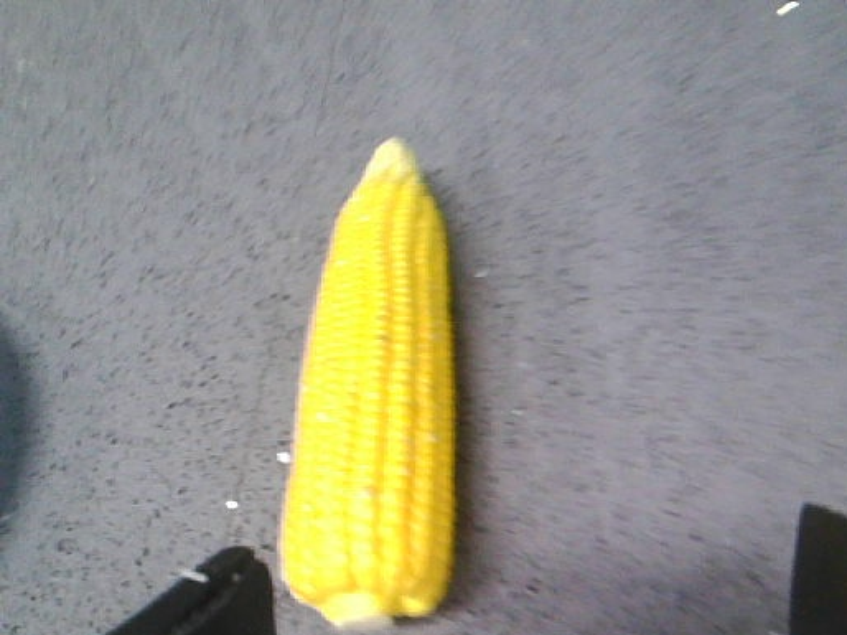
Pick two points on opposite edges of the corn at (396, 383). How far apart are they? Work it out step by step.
Actual span ≈ 4.8 cm
Edges: (301, 380), (454, 385)
Apparent span = √((454 − 301)² + (385 − 380)²) = 153 px
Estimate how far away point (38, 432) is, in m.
0.295
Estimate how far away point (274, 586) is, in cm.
26.4
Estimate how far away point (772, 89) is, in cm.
36.5
